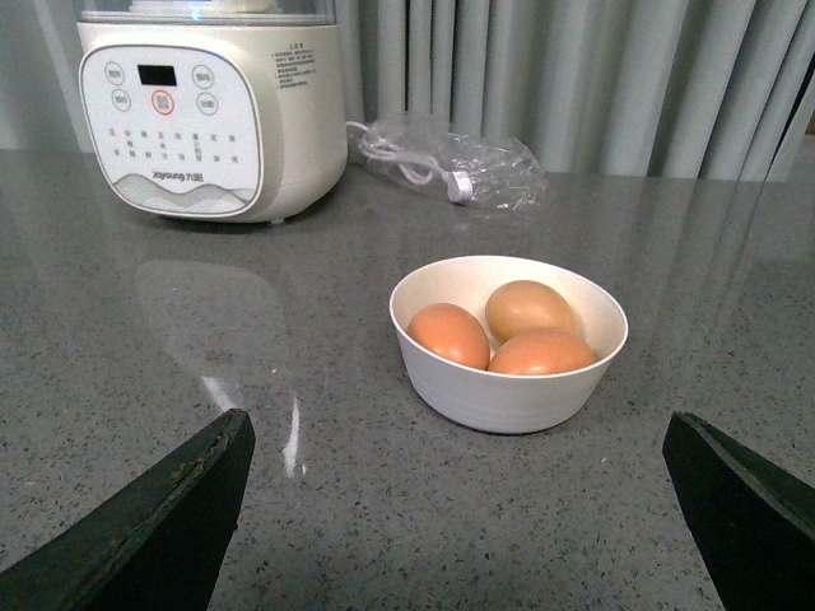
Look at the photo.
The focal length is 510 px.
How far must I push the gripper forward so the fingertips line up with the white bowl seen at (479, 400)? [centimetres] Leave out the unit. 10.0
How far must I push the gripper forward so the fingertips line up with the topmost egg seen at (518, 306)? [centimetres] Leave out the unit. 16.5
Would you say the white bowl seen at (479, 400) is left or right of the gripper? right
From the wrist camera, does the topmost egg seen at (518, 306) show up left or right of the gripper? right
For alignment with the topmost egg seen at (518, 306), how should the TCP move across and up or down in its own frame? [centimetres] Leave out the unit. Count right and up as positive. 5.1, -6.5
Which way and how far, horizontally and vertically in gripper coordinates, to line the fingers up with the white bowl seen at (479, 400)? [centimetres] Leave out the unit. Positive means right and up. 2.3, -7.7
